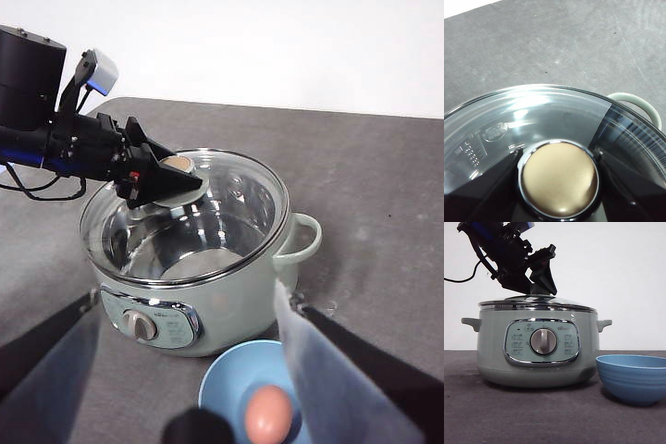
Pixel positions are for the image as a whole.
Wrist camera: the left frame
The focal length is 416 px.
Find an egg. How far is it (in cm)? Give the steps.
Location: (268, 414)
Edge pixels: (244, 414), (293, 414)
Size in the image = 293 − 244 = 49 px
Actual size ≈ 4.4 cm
Distance from the camera = focal length × actual size / size in the image = 416 × 4.4 / 49 = 37.4 cm
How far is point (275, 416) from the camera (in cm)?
37.4
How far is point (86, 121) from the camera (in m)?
0.363
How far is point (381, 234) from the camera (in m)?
0.558
